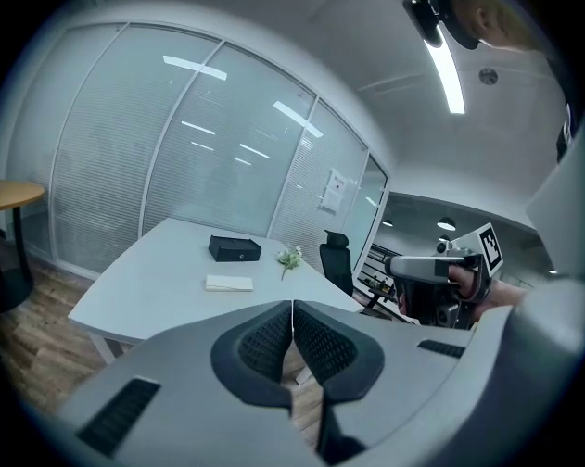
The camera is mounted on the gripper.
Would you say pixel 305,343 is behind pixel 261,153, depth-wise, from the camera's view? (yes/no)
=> no
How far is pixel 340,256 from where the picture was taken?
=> around 1.42 metres
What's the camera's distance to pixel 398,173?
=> around 2.45 metres
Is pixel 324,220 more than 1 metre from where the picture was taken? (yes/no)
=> yes
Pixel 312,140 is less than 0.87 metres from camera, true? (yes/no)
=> no
